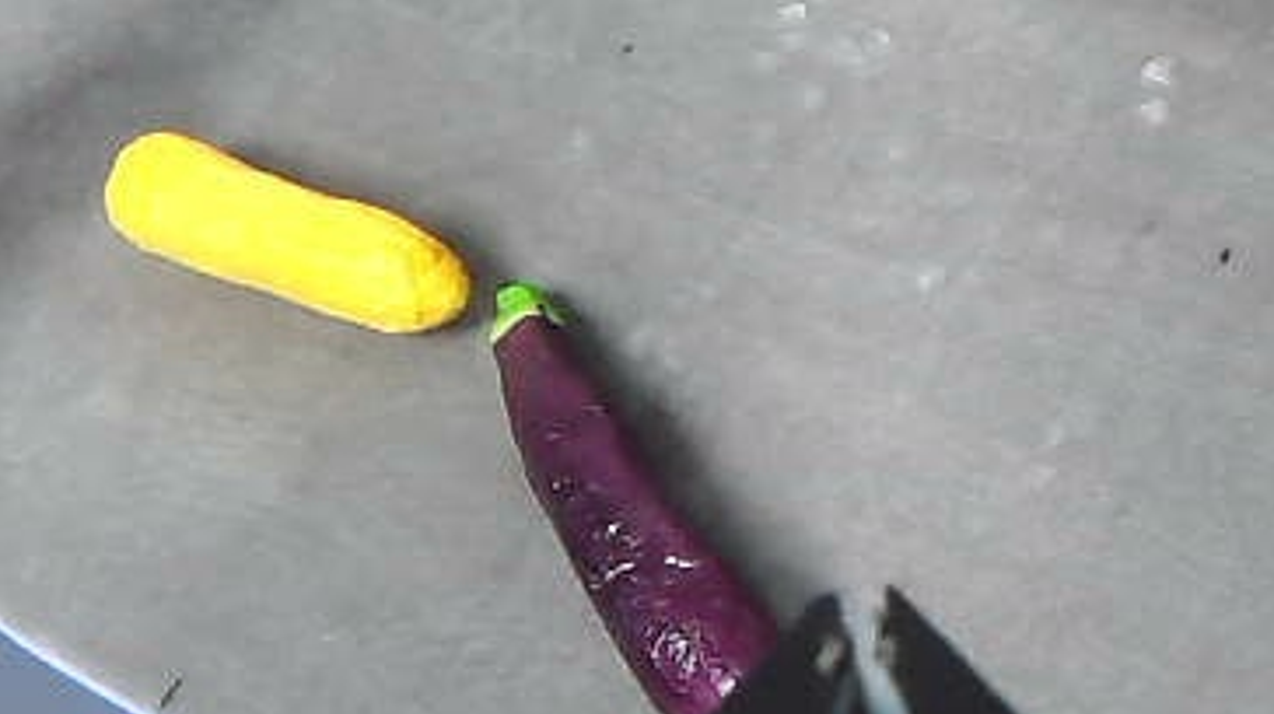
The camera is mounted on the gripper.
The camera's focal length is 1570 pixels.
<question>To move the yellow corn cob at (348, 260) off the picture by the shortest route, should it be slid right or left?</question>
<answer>left</answer>
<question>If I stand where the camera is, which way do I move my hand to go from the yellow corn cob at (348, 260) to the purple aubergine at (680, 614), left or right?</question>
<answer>right</answer>
